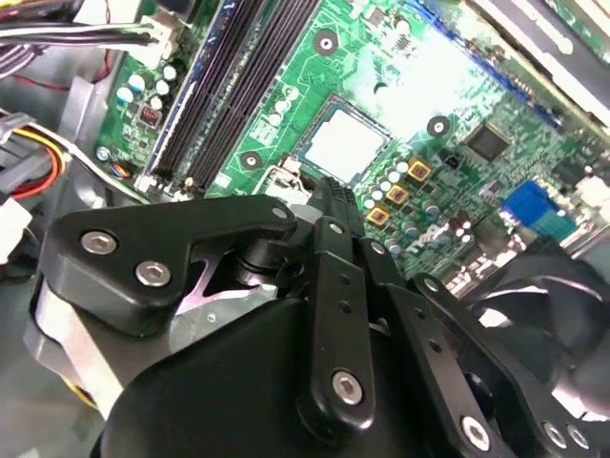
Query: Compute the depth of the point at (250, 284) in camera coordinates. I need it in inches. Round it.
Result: 4
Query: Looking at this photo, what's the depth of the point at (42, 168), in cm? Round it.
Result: 19
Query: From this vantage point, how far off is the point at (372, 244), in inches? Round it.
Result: 5
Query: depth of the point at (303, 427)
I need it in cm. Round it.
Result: 6
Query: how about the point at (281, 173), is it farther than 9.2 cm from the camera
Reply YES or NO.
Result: YES.
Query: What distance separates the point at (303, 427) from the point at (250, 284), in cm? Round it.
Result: 6
